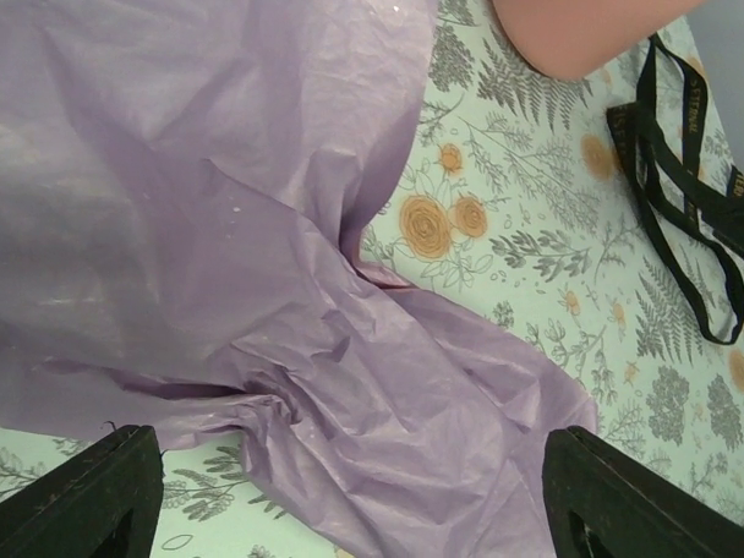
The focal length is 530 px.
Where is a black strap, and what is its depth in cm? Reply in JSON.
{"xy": [635, 130], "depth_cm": 44.8}
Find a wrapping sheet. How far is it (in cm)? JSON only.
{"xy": [116, 147], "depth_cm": 14.3}
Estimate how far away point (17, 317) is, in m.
0.136
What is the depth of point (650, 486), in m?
0.069
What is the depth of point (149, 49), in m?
0.147
